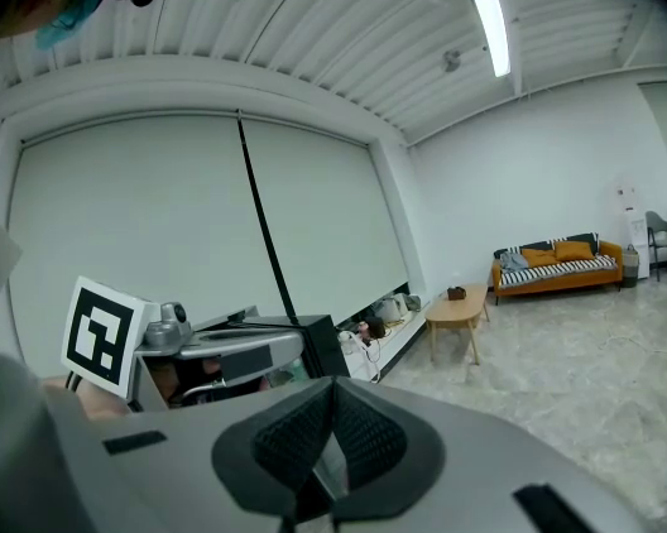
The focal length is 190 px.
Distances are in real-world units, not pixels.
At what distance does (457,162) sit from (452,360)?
2.966 meters

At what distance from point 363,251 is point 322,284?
26.31 inches

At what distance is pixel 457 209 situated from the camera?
2795 millimetres

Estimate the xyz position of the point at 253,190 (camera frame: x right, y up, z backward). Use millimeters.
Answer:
(-603, 586, -1354)

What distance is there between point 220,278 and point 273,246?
437 millimetres

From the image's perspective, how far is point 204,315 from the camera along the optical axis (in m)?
1.001

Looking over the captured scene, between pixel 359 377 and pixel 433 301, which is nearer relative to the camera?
pixel 359 377

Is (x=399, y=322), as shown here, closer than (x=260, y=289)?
No

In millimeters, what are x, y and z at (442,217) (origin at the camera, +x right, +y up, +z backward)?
(1863, 861, -3000)

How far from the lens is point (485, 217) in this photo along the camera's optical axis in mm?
2520

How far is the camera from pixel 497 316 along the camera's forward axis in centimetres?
185.5

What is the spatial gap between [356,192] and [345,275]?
1.035 m

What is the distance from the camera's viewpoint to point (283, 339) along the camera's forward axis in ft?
0.502

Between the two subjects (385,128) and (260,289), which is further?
(385,128)

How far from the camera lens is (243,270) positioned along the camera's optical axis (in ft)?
3.993

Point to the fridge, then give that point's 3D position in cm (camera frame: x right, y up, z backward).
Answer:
[317, 341], at (-1.5, -7.1, -17.1)

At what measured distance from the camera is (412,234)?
7.965 feet

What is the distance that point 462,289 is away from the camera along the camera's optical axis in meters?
1.708
